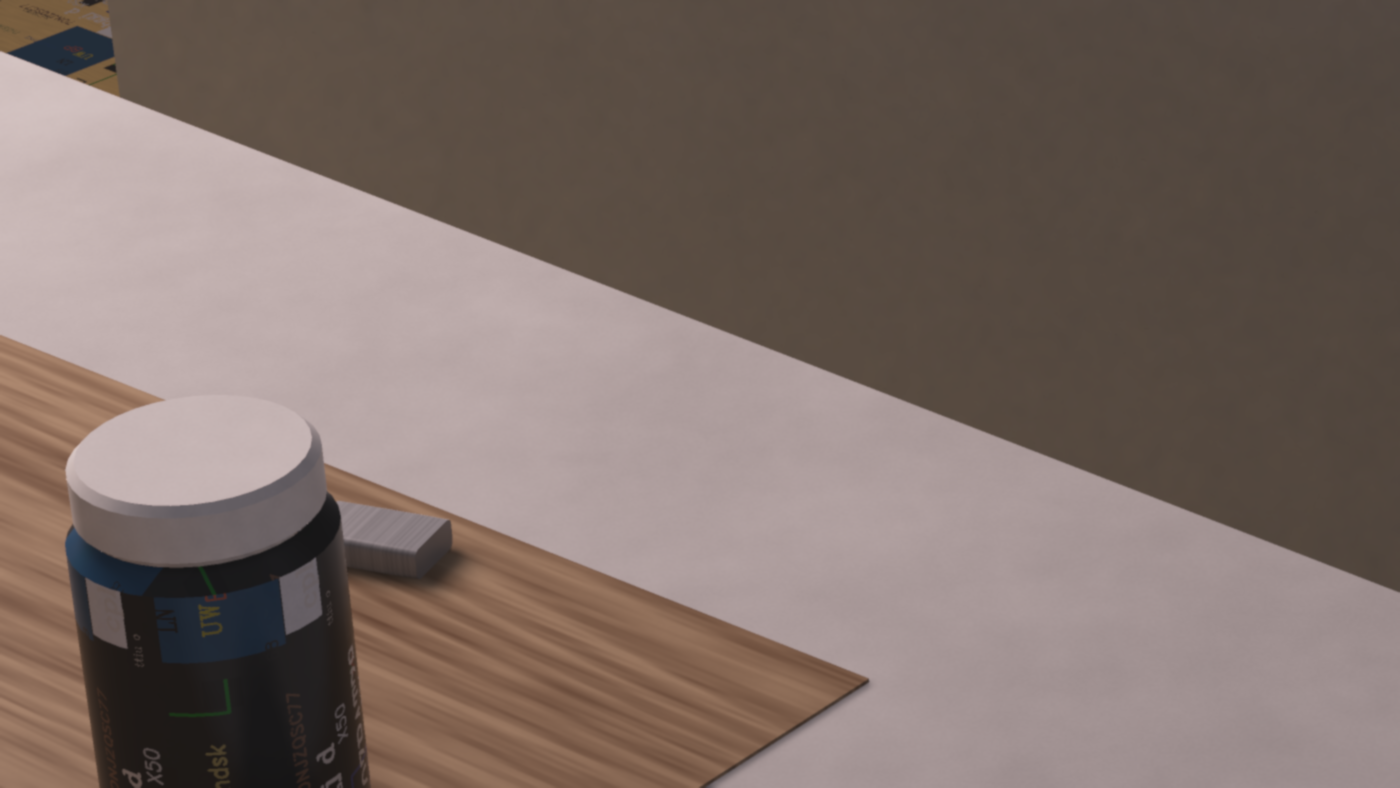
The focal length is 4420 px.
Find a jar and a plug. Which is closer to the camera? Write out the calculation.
Jar: at (213, 600), depth ≈ 94.2 cm
Plug: at (393, 540), depth ≈ 110.3 cm
Comparison: 94.2 < 110.3
Answer: jar
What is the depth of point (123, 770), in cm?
97.0
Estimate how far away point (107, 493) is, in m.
0.943
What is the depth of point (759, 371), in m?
1.196
